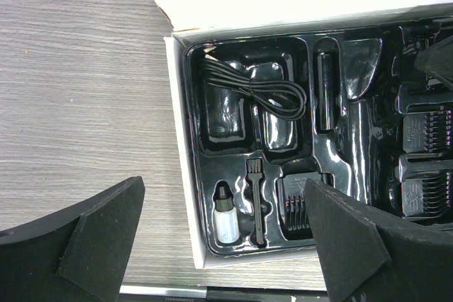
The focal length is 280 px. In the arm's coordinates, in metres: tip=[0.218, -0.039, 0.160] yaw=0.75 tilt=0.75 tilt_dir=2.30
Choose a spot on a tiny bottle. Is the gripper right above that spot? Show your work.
Tiny bottle: pixel (225, 215)
Going straight down, the gripper lands at: (222, 156)
Error right in the picture: about 0.003 m
Error up in the picture: about -0.054 m
Picture right, in the arm's axes = (cos(yaw), sin(yaw)) = (cos(0.75), sin(0.75)) = (0.732, 0.682)
Picture up, in the arm's axes = (-sin(yaw), cos(yaw)) = (-0.682, 0.732)
Move = error right * picture right + error up * picture up = 0.003 * (0.732, 0.682) + (-0.054) * (-0.682, 0.732) = (0.039, -0.037) m
Goal = tip + move = (0.218, -0.039) + (0.039, -0.037) = (0.257, -0.076) m
Distance to move = sqrt(0.039^2 + (-0.037)^2) = 0.054 m
Lined up (within 0.02 m)? 0.054 >= 0.02, so no
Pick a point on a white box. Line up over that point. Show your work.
White box: pixel (199, 12)
Going straight down, the gripper lands at: (222, 156)
Error right in the picture: about -0.018 m
Error up in the picture: about 0.115 m
Picture right, in the arm's axes = (cos(yaw), sin(yaw)) = (cos(0.75), sin(0.75)) = (0.732, 0.682)
Picture up, in the arm's axes = (-sin(yaw), cos(yaw)) = (-0.682, 0.732)
Move = error right * picture right + error up * picture up = -0.018 * (0.732, 0.682) + 0.115 * (-0.682, 0.732) = (-0.092, 0.072) m
Goal = tip + move = (0.218, -0.039) + (-0.092, 0.072) = (0.126, 0.033) m
Distance to move = sqrt((-0.092)^2 + 0.072^2) = 0.117 m
Lined up already (within 0.02 m)? 0.117 >= 0.02, so no
